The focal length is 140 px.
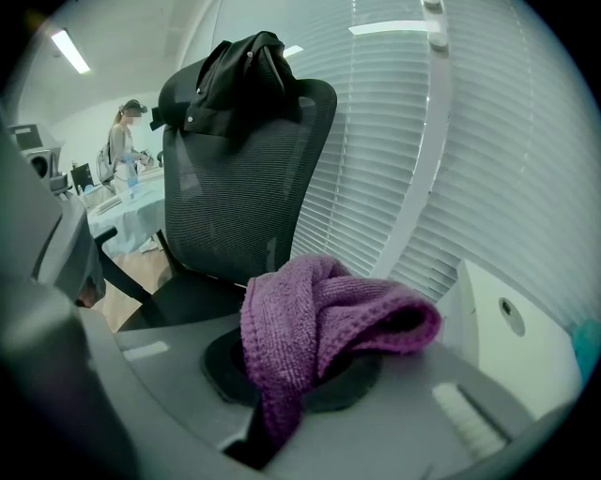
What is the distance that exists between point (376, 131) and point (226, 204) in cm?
35.5

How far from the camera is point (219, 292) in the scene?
0.40 metres

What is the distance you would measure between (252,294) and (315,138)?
27.7 centimetres

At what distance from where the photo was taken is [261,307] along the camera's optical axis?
0.07m

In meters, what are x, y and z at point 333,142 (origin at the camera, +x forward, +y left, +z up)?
(0.291, -0.081, 0.218)

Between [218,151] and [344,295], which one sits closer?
[344,295]

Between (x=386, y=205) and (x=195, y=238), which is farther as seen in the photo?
(x=195, y=238)

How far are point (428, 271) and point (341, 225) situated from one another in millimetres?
231

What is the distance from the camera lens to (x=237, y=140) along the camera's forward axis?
257 millimetres

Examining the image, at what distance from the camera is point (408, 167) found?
8.10 inches

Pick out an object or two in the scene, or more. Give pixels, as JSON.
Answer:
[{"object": "purple cloth", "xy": [319, 320]}]

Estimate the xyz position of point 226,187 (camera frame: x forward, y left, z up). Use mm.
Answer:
(292, 165, 112)

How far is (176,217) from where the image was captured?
331 mm

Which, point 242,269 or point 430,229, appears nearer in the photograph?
point 430,229

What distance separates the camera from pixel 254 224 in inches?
12.06

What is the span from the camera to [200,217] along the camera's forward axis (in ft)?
1.06

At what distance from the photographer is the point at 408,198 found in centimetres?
20.8

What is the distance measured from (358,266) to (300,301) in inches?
13.30
